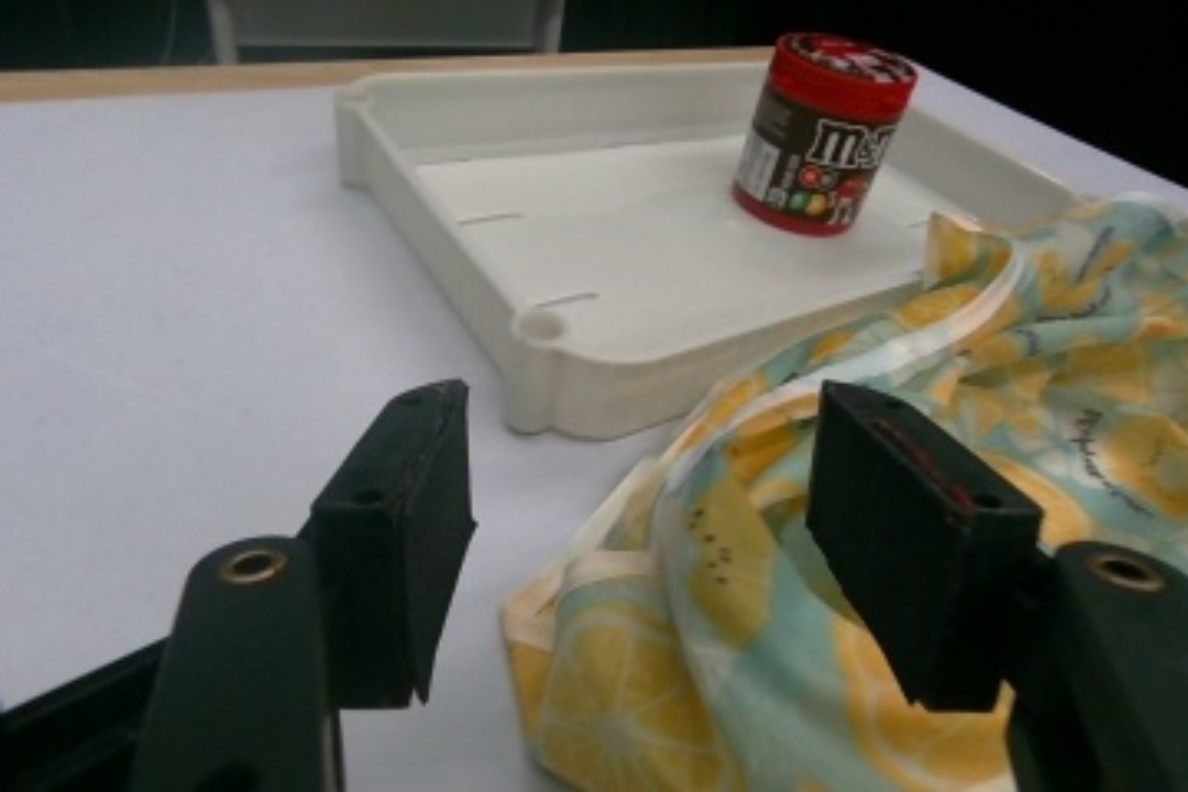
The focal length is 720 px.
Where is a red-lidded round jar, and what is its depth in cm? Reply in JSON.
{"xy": [839, 87], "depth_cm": 30.6}
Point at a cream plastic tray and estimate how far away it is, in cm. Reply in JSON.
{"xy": [546, 173], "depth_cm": 35.4}
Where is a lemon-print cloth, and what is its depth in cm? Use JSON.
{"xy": [1077, 344], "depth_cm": 25.1}
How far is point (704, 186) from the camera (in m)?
0.372
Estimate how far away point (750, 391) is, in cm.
20.3
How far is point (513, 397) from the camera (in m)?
0.216
